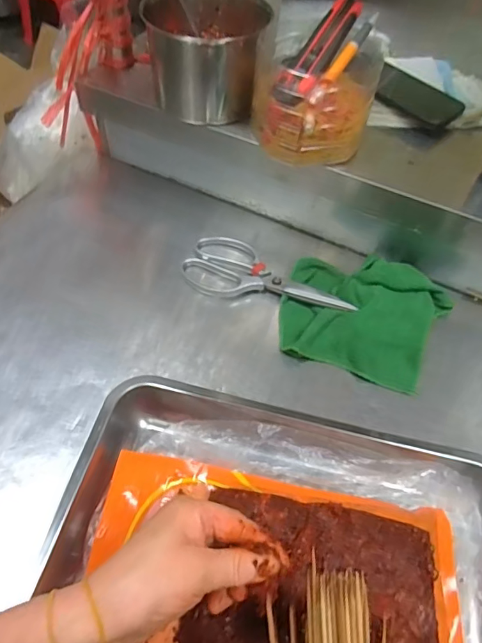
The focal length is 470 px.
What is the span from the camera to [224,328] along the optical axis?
22.09 inches

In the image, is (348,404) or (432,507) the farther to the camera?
(348,404)

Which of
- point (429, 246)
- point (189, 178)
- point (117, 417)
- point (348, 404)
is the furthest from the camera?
point (189, 178)

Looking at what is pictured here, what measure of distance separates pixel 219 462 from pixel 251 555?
0.529 feet

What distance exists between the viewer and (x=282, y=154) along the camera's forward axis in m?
0.548

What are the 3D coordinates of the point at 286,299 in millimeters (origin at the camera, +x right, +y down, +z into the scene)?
(56, -27, 585)

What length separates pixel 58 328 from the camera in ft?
1.783

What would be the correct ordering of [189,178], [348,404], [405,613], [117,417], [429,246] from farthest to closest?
1. [189,178]
2. [429,246]
3. [348,404]
4. [117,417]
5. [405,613]

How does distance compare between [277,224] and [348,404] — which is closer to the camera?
[348,404]

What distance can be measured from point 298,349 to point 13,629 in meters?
0.364

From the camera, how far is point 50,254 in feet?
1.950

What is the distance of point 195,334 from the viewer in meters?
0.550

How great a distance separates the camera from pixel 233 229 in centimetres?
67.1

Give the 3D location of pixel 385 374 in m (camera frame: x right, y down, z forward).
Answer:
(0.163, 0.060, 0.530)

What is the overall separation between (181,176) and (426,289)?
38.4 cm

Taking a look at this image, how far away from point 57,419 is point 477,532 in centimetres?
41.9

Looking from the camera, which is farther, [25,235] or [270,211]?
[270,211]

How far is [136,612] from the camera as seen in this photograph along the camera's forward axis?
253mm

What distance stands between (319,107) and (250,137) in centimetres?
10.1

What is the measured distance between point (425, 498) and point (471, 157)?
1.439 feet

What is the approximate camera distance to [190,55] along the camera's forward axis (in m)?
0.554

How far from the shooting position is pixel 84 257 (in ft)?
1.954

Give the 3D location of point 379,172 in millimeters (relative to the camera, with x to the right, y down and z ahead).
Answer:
(167, -180, 566)
